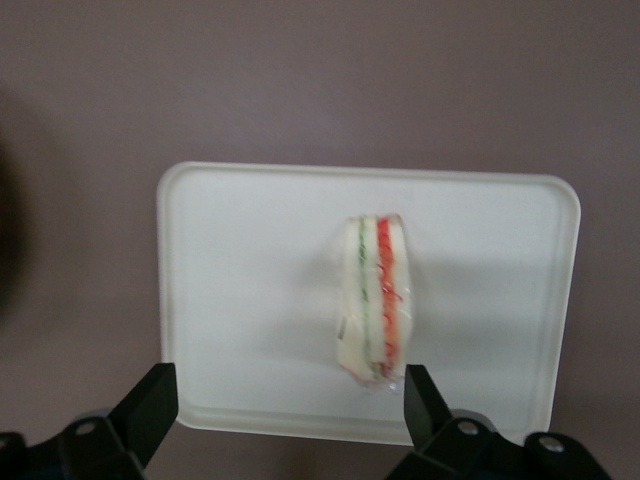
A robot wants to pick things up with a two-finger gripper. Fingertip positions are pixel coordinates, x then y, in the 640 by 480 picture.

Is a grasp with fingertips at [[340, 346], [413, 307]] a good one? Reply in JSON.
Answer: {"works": false, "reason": "slips"}

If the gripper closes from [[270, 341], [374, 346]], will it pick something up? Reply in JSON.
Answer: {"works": false, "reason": "finger_hits_object"}

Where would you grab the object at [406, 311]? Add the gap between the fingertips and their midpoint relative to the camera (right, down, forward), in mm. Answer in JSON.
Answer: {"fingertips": [[335, 323], [417, 331]], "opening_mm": 65, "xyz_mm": [42, 64, 304]}

